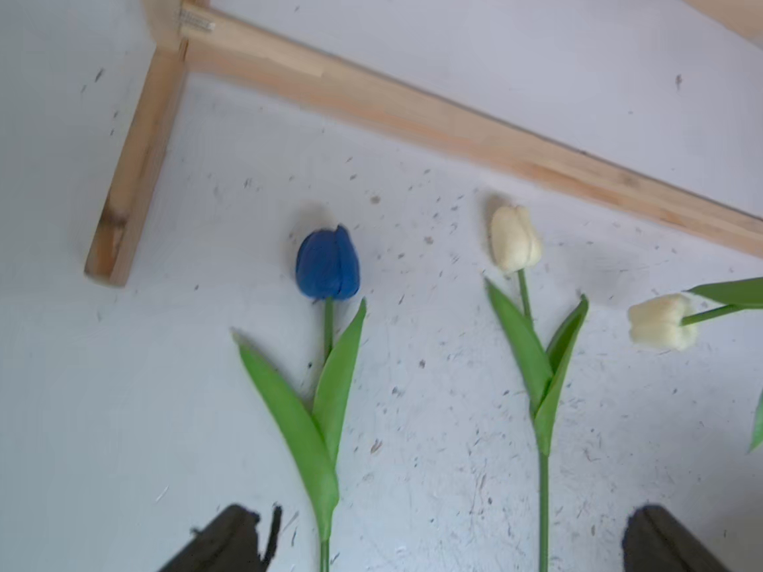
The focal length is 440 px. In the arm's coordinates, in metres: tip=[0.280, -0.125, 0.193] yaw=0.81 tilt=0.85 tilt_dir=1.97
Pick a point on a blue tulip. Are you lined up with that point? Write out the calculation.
Blue tulip: at (326, 271)
Where the gripper would land if it went straight down: (320, 460)
Error right in the picture ≈ -0.007 m
Error up in the picture ≈ 0.097 m
Picture right, in the arm's axes = (cos(yaw), sin(yaw)) = (cos(0.81), sin(0.81)) = (0.689, 0.724)
Picture up, in the arm's axes = (-sin(yaw), cos(yaw)) = (-0.724, 0.689)
Move = error right × picture right + error up × picture up = -0.007 × (0.689, 0.724) + 0.097 × (-0.724, 0.689) = (-0.075, 0.062) m
Goal = tip + move = (0.280, -0.125) + (-0.075, 0.062) = (0.205, -0.063) m
Distance to move = √((-0.075)² + 0.062²) = 0.097 m
Lined up (within 0.02 m)? 0.097 ≥ 0.02, so no
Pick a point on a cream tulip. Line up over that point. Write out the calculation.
Cream tulip: at (516, 241)
Where the gripper would land if it went straight down: (320, 460)
Error right in the picture ≈ 0.118 m
Error up in the picture ≈ 0.130 m
Picture right, in the arm's axes = (cos(yaw), sin(yaw)) = (cos(0.81), sin(0.81)) = (0.689, 0.724)
Picture up, in the arm's axes = (-sin(yaw), cos(yaw)) = (-0.724, 0.689)
Move = error right × picture right + error up × picture up = 0.118 × (0.689, 0.724) + 0.130 × (-0.724, 0.689) = (-0.013, 0.175) m
Goal = tip + move = (0.280, -0.125) + (-0.013, 0.175) = (0.267, 0.050) m
Distance to move = √((-0.013)² + 0.175²) = 0.175 m
Lined up before the move (within 0.02 m)? 0.175 ≥ 0.02, so no
